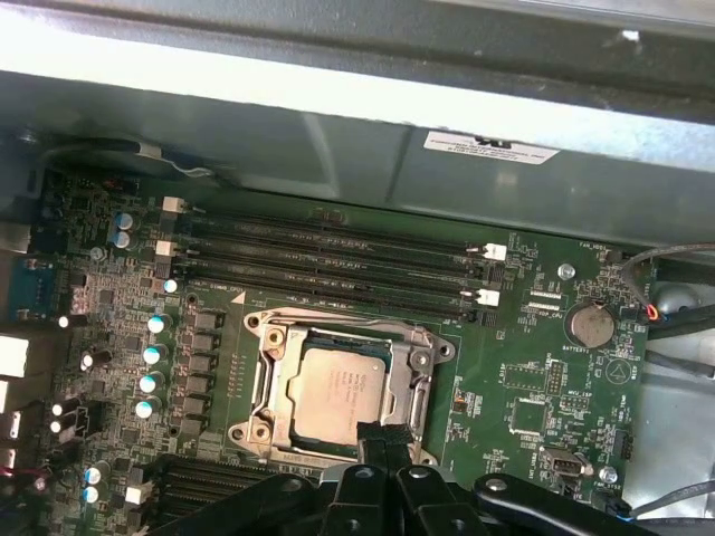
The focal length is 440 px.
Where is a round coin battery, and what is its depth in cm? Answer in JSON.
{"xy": [589, 324], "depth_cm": 21.0}
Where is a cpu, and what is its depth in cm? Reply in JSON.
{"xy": [337, 389], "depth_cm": 21.1}
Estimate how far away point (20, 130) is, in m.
0.16
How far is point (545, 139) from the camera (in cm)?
6.8
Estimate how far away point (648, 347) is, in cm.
23.2
